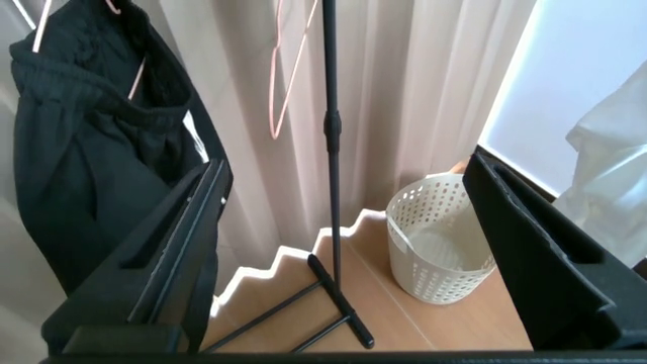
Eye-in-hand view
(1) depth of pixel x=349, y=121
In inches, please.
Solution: About 40 inches from the camera.
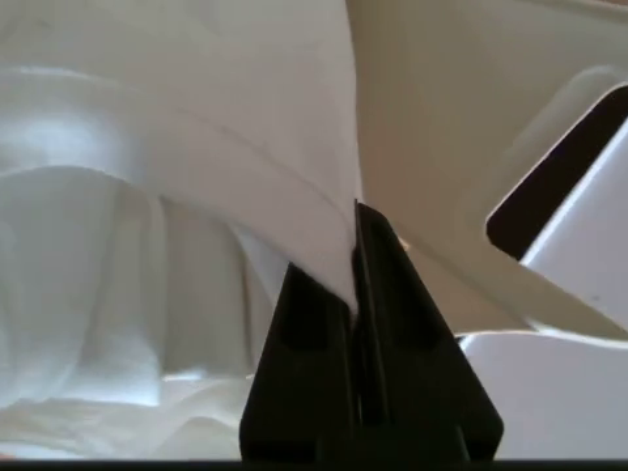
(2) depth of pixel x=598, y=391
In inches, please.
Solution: About 21 inches from the camera.
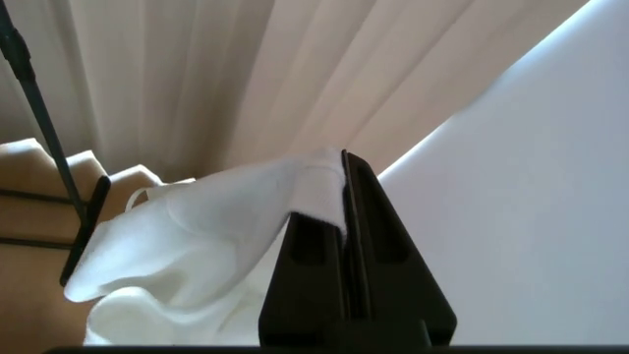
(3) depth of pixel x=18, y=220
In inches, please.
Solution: About 41 inches from the camera.
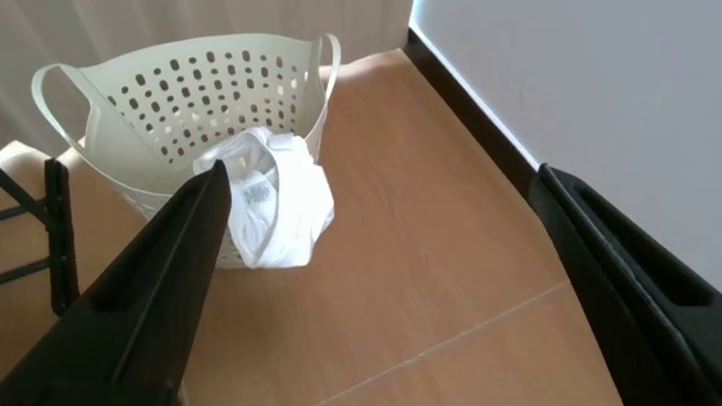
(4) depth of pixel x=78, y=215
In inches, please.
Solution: About 36 inches from the camera.
